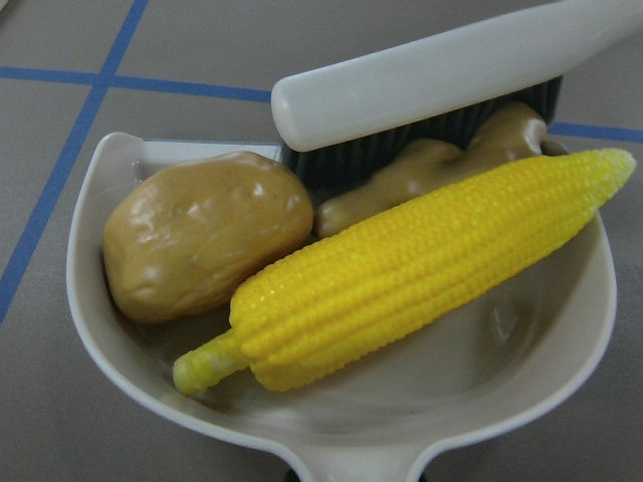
In a left-right flipped copy of this picture, which side would the yellow corn cob be on relative to the brown potato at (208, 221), right or left?
Left
If someone pokes the right side of the yellow corn cob from the camera's perspective, does it slide farther or closer with respect to the brown potato?
Closer
